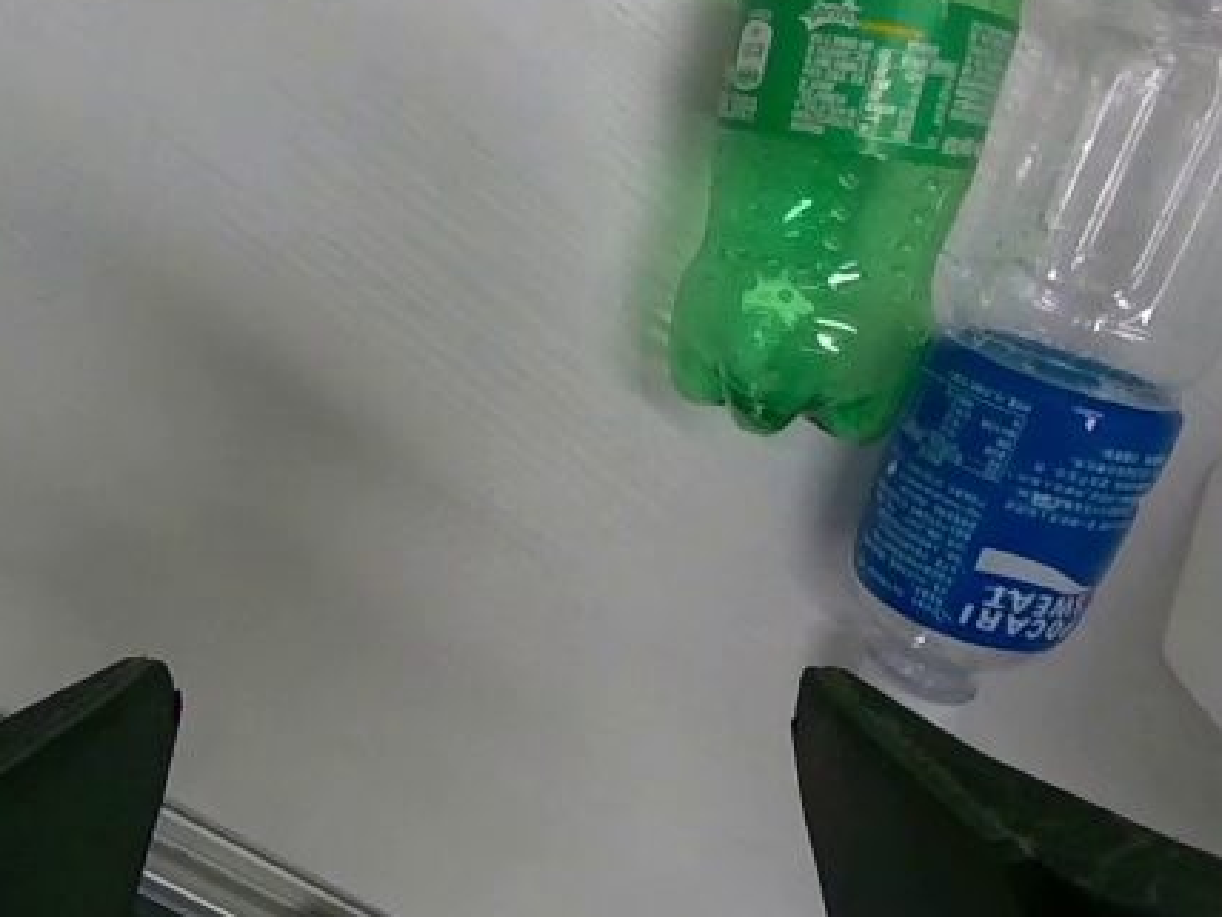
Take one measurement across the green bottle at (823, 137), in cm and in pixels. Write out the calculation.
Physical span ≈ 5.7 cm
Endpoints: (721, 115), (972, 169)
Apparent span = √((972 − 721)² + (169 − 115)²) = 257 px
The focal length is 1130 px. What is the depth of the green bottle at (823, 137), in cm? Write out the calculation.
Depth = focal length × physical span ÷ apparent span = 1130 × 5.7 ÷ 257 = 25.1 cm
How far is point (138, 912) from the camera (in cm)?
37.6
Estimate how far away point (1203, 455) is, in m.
0.332
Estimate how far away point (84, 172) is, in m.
0.286
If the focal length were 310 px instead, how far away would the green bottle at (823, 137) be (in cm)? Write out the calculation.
Depth = focal length × physical span ÷ apparent span = 310 × 5.7 ÷ 257 = 6.9 cm
